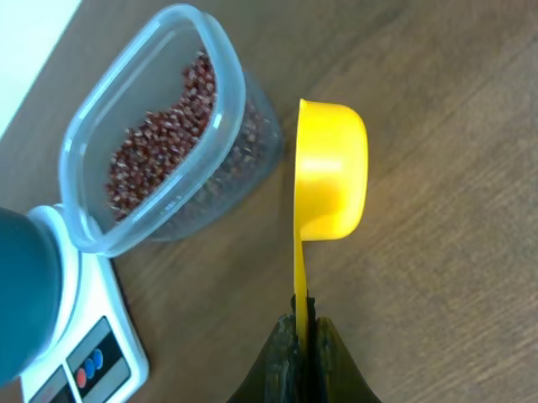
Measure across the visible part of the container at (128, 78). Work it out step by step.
Physical size ≈ 12.3 cm
Edges: (107, 72), (204, 224)
Apparent size = √((204 - 107)² + (224 - 72)²) = 180 px
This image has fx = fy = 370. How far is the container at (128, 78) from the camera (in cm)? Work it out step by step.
Distance = focal length × physical size / apparent size = 370 × 12.3 / 180 = 25.3 cm
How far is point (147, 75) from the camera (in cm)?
24.9
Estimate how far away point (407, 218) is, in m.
0.198
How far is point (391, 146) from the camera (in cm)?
21.0
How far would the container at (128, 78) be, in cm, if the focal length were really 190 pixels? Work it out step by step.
Distance = focal length × physical size / apparent size = 190 × 12.3 / 180 = 13.0 cm
